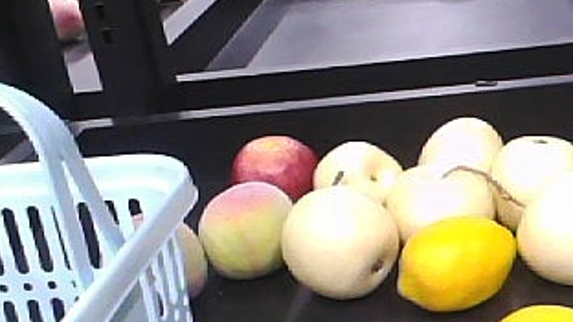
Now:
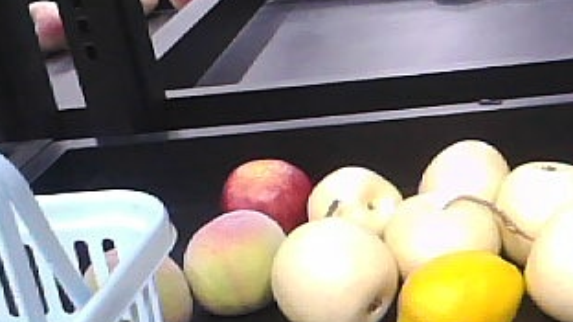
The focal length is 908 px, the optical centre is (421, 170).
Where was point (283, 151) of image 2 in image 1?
[290, 129]
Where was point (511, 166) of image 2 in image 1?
[505, 140]
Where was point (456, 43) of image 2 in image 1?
[454, 30]
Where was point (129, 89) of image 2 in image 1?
[143, 72]
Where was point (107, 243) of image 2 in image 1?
[133, 203]
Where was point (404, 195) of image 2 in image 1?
[405, 167]
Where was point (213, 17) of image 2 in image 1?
[219, 8]
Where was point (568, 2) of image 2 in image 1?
out of view
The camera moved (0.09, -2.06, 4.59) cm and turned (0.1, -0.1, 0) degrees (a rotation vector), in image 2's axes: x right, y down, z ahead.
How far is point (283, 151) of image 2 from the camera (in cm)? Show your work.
Same point in image 1: (290, 129)
Lens distortion: small
With the camera's turn undone = (290, 129) rotated by (-0.1, 0.1, 0) degrees = (292, 131)
Parallax in y = 131 - 151 = -20 px
Pixels from centre = 131 - 170 = -39 px
Depth = (focal length · move down - pixels from centre · move ahead) / parallax = (908 · (-2.06) - (-39) · 4.59) / (-20) = (-1870.48 - (-179.01)) / (-20) = -1691.47 / (-20) = 84.6 cm
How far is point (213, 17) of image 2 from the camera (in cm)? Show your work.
Same point in image 1: (219, 8)
Lens distortion: small
With the camera's turn undone = (219, 8) rotated by (-0.1, 0.1, 0) degrees = (221, 10)
Parallax in x = 221 - 213 = 8 px, too small to triangulate
Depth by eye ≈ 126.9 cm
